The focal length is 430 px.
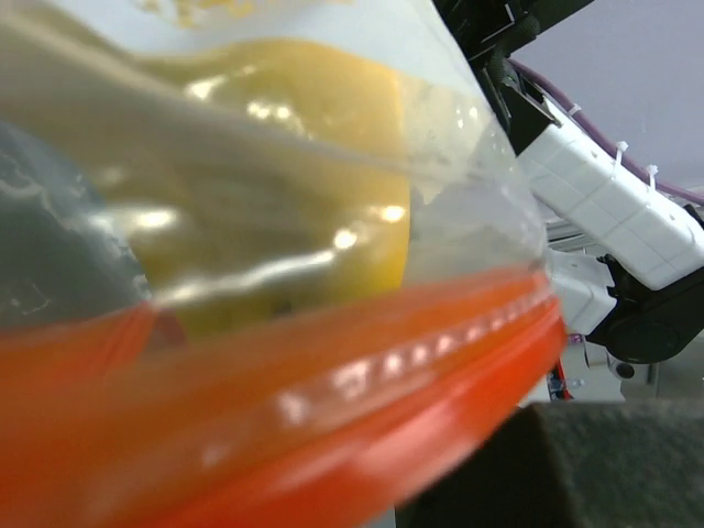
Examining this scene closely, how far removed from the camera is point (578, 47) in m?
0.52

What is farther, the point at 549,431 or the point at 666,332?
the point at 666,332

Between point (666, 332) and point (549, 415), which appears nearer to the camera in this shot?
point (549, 415)

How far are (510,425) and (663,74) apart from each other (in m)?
0.68

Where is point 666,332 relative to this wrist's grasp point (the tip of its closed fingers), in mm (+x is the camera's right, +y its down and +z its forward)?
(293, 41, 236)

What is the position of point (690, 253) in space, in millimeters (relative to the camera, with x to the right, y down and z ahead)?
(274, -11, 337)

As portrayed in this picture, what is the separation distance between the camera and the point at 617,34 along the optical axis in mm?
508

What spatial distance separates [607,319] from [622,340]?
0.03 meters

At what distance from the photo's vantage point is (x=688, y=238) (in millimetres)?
331

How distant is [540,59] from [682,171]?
281mm

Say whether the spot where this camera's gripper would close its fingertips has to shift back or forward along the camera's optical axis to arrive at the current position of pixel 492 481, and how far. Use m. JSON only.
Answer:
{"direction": "back", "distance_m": 0.119}

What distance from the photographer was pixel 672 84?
53.6cm

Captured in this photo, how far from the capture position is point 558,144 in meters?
0.31

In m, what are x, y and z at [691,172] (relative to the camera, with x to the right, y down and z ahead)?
(0.502, -0.137, 0.615)

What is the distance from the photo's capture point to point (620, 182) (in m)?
0.31

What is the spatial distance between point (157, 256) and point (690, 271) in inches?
15.91

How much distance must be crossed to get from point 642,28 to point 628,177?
31.5cm

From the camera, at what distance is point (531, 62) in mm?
543

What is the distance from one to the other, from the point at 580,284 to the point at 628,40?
1.111 feet

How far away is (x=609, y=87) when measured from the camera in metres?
0.55

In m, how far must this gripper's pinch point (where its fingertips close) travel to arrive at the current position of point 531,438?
0.12

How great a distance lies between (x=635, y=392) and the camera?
0.67m

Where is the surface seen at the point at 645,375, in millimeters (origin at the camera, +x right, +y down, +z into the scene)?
(455, 164, 644)
